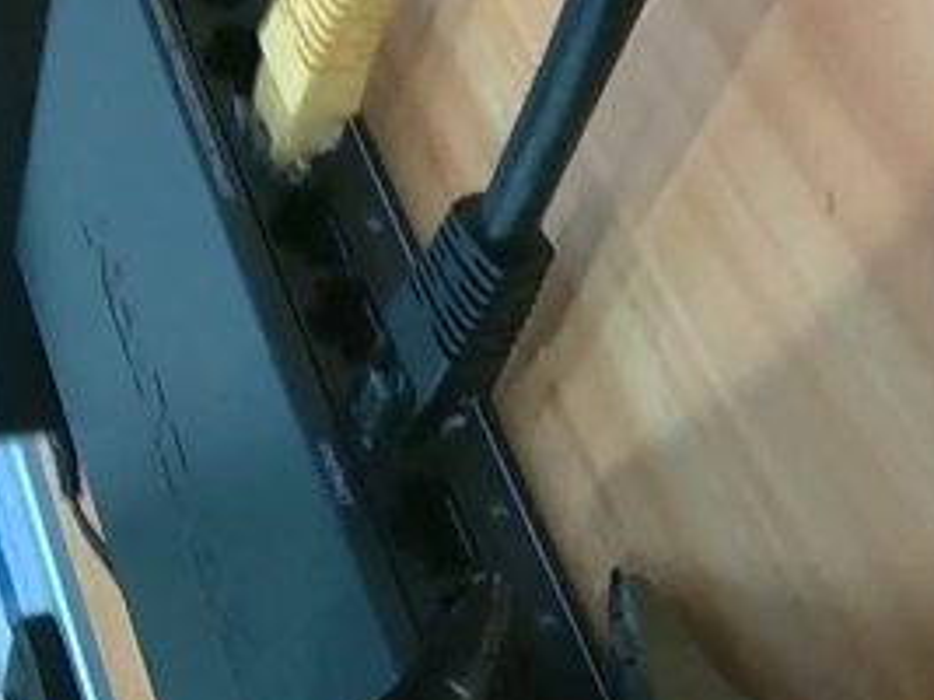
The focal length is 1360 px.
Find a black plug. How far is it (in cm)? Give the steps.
Pixel: (456, 313)
Edges: (386, 303), (506, 360)
Span in the image = √((506 − 386)² + (360 − 303)²) = 133 px
True span ≈ 1.5 cm
Distance from the camera = focal length × true span ÷ span in the image = 1360 × 1.5 ÷ 133 = 15.3 cm
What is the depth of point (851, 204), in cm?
11.4
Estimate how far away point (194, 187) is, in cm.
17.9
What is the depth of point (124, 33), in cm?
19.1
